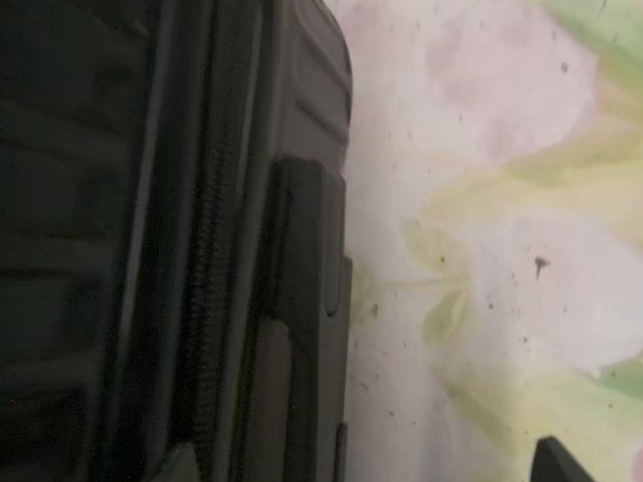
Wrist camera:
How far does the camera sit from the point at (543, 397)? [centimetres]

19.1 centimeters

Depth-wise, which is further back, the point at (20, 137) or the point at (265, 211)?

The point at (265, 211)

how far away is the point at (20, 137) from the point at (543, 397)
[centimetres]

18.9 centimeters

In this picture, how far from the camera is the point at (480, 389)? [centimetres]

20.1 centimeters

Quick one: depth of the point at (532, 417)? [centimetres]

19.2 centimeters

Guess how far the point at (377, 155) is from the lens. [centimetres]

22.8 centimeters

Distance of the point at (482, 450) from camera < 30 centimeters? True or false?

True

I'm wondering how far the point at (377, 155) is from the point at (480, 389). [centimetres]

10.6 centimeters

